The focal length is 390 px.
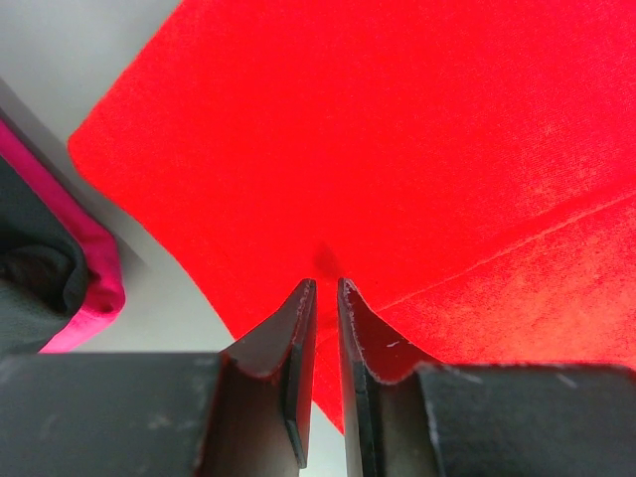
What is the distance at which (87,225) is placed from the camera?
7.01 inches

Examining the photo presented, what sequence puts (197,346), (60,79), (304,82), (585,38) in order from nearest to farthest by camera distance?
(585,38) < (304,82) < (60,79) < (197,346)

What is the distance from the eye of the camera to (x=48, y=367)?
0.111 feet

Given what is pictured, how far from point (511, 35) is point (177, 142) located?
11.9 cm

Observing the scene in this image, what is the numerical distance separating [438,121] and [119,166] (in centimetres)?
12.4

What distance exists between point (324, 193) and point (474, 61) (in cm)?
6.5

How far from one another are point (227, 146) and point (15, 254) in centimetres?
8.6

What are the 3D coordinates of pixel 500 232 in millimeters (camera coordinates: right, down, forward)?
(61, -2, 134)

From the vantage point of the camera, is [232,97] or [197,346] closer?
[232,97]

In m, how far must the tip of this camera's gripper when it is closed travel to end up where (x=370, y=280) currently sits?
0.019

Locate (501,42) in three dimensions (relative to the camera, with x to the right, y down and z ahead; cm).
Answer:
(5.0, -5.6, 10.9)

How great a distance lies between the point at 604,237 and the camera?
0.413ft

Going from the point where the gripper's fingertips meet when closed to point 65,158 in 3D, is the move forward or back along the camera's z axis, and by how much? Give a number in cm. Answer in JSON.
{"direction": "forward", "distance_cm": 2.6}

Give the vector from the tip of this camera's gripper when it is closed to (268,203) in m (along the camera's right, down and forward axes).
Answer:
(-0.022, -0.033, 0.005)

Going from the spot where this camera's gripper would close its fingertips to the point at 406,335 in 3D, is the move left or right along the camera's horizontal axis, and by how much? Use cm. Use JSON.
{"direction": "right", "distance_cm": 3.5}

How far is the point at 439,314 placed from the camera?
0.511ft

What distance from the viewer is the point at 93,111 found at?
0.484ft

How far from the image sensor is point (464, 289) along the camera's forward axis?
14.8 centimetres

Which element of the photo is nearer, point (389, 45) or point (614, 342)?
point (389, 45)

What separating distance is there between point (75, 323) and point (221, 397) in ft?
0.561

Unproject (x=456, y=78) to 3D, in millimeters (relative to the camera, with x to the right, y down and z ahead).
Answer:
(40, -49, 117)

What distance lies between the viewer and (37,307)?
0.423ft

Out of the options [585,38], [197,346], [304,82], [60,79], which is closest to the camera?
[585,38]

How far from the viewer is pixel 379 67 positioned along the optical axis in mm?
121

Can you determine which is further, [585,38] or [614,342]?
[614,342]

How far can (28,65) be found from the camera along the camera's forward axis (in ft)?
0.515

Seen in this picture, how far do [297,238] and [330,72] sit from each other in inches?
2.52
